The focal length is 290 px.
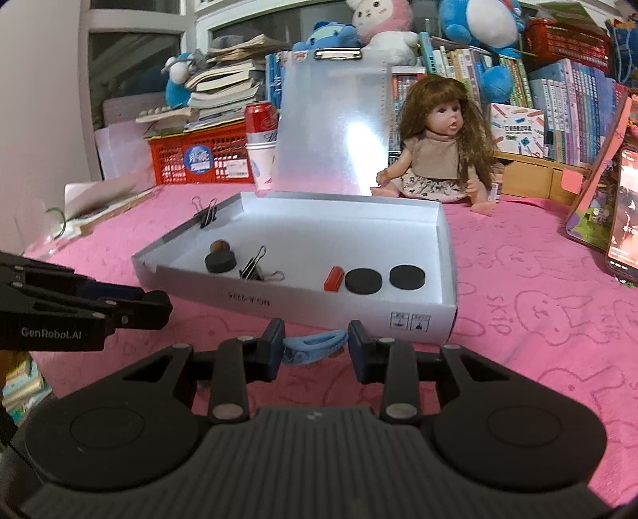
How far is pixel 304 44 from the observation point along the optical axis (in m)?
0.56

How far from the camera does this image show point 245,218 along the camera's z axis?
42.7cm

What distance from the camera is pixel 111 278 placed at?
0.981 ft

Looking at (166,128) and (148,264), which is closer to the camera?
(148,264)

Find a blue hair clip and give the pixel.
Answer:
(313, 346)

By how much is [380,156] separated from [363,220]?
194 mm

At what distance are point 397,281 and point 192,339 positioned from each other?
179 mm

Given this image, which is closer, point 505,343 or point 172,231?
point 505,343

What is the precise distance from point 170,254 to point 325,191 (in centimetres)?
31.8

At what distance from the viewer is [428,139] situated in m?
0.46

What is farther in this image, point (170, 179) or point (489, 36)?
point (170, 179)

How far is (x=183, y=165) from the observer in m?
0.73

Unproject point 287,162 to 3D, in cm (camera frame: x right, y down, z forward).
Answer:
(-5.6, -18.0, 56.4)

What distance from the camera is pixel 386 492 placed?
0.114 feet

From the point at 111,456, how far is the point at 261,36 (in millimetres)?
683

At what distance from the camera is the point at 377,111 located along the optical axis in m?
0.52

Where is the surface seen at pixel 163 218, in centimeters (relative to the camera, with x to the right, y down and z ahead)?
(-27.0, -6.3, 47.7)

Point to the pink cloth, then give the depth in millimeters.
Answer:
(538, 319), 197 millimeters

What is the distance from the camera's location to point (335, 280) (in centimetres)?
25.9
